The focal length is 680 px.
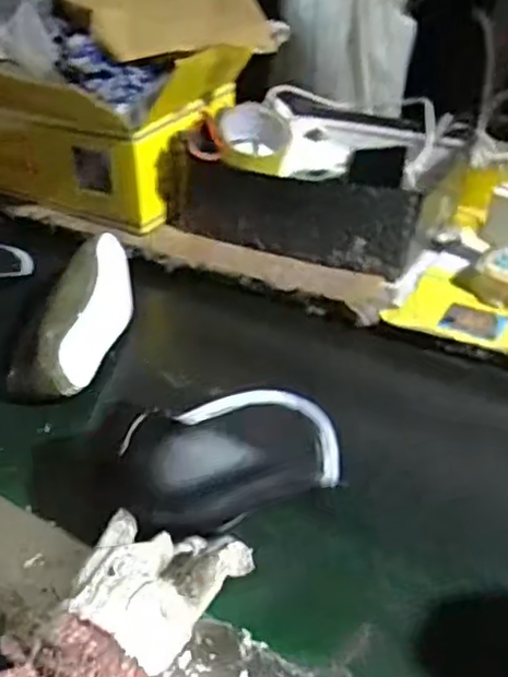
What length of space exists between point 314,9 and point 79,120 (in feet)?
2.662

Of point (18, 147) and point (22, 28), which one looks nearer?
point (22, 28)

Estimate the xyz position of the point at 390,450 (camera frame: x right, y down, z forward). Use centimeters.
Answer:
(12.9, 11.3, 68.4)

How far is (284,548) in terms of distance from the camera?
1.908 ft

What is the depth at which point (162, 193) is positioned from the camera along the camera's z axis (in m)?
1.006

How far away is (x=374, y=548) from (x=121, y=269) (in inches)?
18.73

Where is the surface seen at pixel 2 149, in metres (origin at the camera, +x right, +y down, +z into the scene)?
(-0.387, -0.278, 1.100)

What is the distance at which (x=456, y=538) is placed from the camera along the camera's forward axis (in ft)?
1.973

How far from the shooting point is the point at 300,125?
3.498ft

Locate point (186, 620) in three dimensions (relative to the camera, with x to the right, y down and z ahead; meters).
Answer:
(-0.041, 0.181, 0.413)

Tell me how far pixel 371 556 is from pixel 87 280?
0.440 meters

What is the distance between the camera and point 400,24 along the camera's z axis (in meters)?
1.802

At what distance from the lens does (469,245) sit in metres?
0.963

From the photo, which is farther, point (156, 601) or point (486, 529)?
point (486, 529)

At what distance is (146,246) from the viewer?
98.4 cm

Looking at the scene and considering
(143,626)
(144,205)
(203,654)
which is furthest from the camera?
(144,205)

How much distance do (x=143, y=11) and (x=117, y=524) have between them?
708 millimetres

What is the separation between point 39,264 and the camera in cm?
97.5

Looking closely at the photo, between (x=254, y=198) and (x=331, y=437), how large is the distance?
391 millimetres

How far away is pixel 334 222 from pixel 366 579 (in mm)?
474

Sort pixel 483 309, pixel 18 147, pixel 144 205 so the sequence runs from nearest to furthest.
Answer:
pixel 483 309 < pixel 144 205 < pixel 18 147

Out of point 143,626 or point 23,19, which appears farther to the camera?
point 23,19

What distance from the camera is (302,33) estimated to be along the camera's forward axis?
162.6cm
